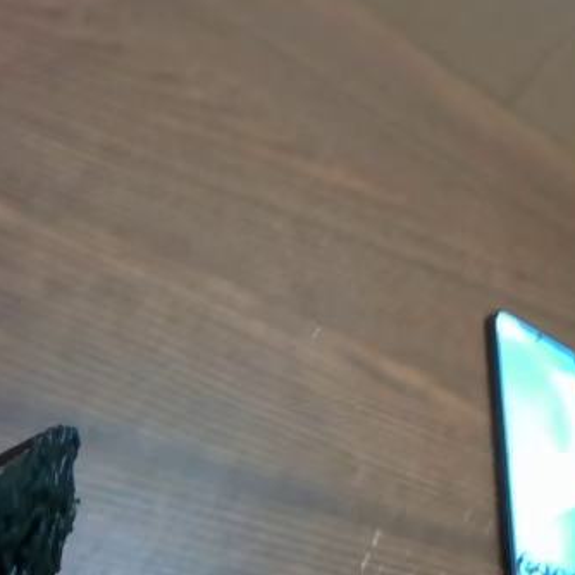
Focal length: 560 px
Is the gripper going to be short of the phone even after moving 28 centimeters in the direction it points? -> no
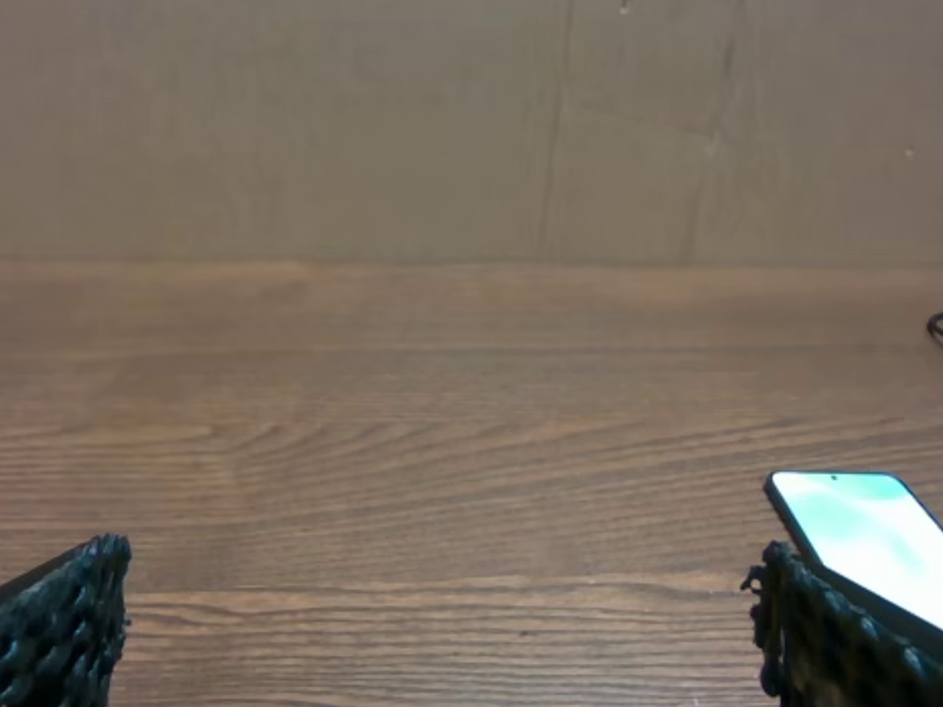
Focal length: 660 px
Is the gripper going to be short of the phone even after moving 15 centimeters in the direction it points? -> yes
